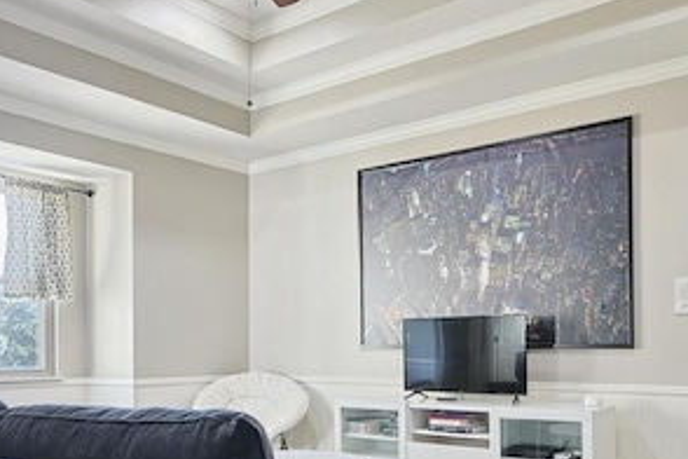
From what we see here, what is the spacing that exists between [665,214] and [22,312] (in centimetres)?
430

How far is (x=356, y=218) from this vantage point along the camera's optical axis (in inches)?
220

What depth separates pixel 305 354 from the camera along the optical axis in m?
5.75

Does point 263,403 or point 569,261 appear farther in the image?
point 263,403

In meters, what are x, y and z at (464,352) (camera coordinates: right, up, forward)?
(0.75, -0.79, 4.65)

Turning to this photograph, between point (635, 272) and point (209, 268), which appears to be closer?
point (635, 272)

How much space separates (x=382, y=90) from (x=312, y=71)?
1.68 ft

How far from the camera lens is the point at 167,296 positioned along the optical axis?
18.1 feet

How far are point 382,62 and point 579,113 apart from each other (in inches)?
48.5

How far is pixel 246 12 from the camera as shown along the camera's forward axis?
4.84 meters

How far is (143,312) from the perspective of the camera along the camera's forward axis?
5.32 meters

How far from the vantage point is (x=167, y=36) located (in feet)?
14.6

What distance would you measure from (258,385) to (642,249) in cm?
291

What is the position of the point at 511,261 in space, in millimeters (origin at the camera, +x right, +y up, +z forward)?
(1043, -222, 4772)

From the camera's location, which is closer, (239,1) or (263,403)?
(239,1)

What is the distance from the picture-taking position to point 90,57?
441 cm

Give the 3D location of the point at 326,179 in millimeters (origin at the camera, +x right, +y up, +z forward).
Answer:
(-155, 366, 5819)

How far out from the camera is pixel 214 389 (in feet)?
18.3

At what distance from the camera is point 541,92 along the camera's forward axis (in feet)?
15.6

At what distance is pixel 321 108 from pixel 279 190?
3.69 feet

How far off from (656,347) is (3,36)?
3968 millimetres
